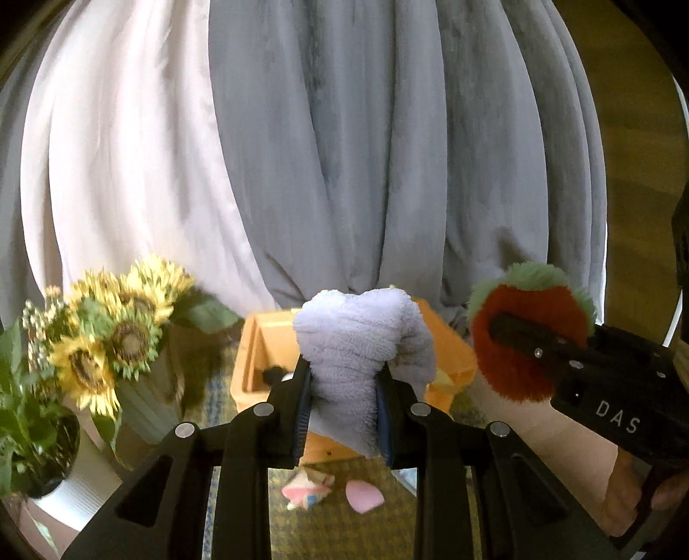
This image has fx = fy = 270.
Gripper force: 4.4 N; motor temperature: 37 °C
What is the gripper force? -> The gripper force is 4.4 N.
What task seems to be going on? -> Moving soft items around a bin
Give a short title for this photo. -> Gripper at a curtained table
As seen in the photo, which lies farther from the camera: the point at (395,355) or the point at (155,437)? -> point at (155,437)
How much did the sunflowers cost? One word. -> Unknown
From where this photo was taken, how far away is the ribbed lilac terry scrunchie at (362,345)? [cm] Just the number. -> 10.2
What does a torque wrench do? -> It tightens a bolt or nut to a set torque.
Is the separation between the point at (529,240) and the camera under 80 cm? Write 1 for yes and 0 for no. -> 1
